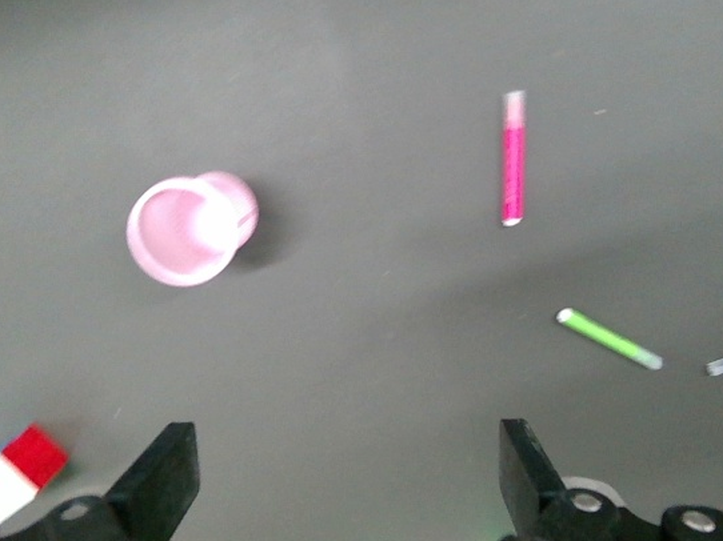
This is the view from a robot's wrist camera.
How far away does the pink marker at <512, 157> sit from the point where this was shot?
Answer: 20.3 in
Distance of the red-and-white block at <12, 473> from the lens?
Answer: 22.0 in
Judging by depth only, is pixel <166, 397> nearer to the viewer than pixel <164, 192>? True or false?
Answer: false
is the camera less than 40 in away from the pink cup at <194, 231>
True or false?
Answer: true
